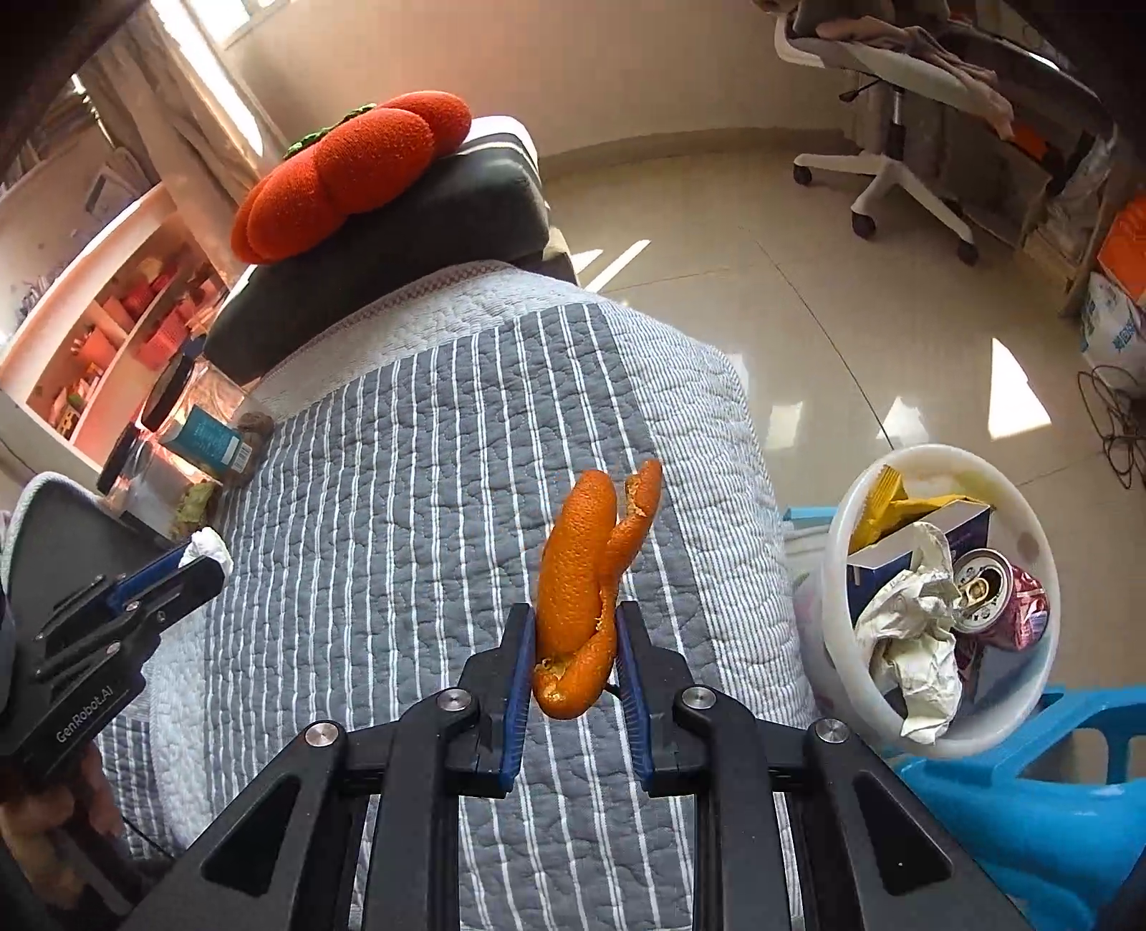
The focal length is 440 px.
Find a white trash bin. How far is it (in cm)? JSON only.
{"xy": [945, 470], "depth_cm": 21.5}
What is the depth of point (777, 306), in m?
0.703
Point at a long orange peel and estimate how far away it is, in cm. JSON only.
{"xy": [586, 554], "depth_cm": 11.8}
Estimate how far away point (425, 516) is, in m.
0.325
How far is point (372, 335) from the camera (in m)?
0.451
